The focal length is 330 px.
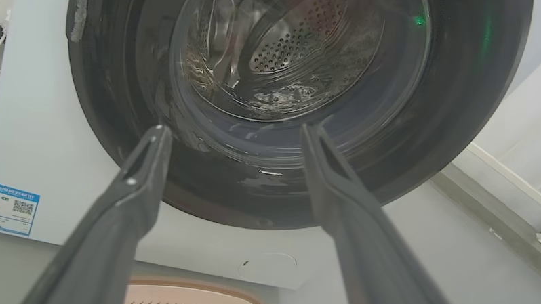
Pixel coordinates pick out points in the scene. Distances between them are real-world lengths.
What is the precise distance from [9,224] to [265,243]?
430mm

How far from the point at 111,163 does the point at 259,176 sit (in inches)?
8.28

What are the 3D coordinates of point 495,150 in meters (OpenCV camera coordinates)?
(1.073, -0.010, 1.664)

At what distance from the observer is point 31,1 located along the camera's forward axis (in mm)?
298

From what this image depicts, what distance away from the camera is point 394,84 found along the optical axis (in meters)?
0.447

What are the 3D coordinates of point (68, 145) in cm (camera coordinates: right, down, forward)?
(-26.8, -0.8, 42.2)

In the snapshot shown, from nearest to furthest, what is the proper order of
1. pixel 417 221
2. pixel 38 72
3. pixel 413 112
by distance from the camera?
pixel 38 72 → pixel 413 112 → pixel 417 221

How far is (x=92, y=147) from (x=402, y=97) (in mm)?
417

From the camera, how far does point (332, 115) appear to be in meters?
0.505

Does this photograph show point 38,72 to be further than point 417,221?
No

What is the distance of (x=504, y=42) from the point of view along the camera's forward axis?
0.379 m

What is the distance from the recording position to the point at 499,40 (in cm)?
37.8

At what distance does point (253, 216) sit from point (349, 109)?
0.696ft

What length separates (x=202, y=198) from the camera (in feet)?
1.570

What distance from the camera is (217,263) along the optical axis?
26.06 inches

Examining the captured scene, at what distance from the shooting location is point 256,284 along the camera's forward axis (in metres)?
0.749

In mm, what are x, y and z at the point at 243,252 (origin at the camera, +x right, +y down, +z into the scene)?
(-52, 189, 650)

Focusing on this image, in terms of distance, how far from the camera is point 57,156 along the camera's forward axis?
1.415 feet

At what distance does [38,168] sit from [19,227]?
0.475 ft

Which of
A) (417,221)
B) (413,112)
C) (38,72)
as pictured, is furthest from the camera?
(417,221)

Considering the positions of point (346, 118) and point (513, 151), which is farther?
point (513, 151)

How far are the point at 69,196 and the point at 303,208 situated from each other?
0.351m
